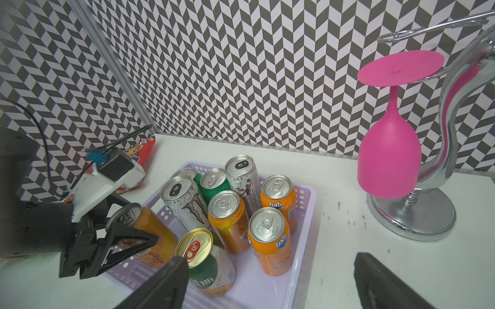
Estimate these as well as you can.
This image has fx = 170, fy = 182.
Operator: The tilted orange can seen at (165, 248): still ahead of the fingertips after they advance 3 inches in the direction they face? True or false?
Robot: true
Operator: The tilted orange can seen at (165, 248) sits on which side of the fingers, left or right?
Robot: That's left.
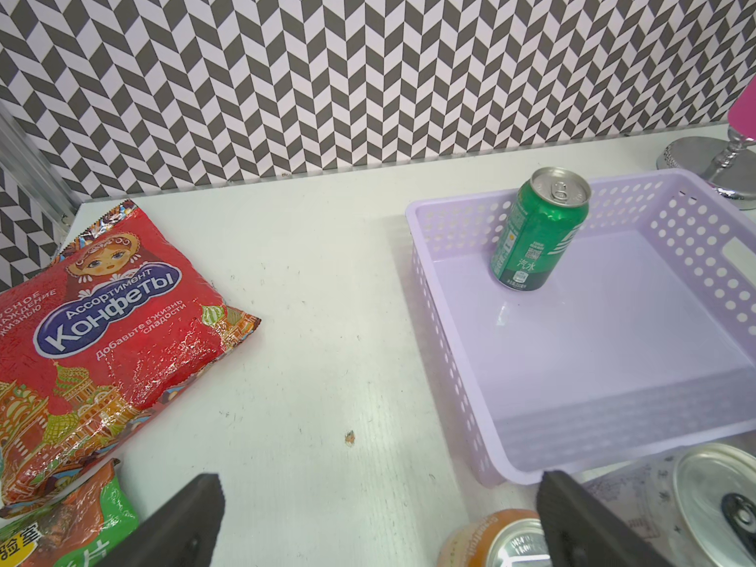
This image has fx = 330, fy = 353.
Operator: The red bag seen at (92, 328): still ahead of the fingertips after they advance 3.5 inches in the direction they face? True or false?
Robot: true
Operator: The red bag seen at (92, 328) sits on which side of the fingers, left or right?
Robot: That's left.
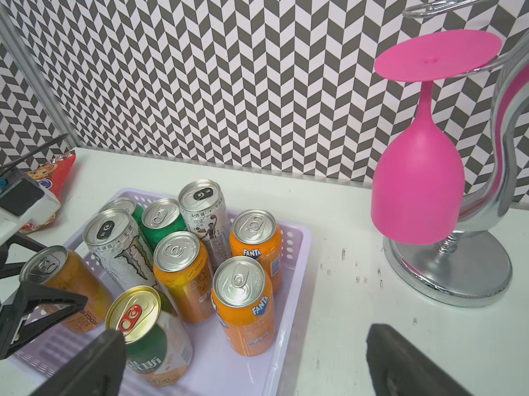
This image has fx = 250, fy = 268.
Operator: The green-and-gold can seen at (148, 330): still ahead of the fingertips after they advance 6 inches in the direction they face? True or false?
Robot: false
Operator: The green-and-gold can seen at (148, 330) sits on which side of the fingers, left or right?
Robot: That's left.
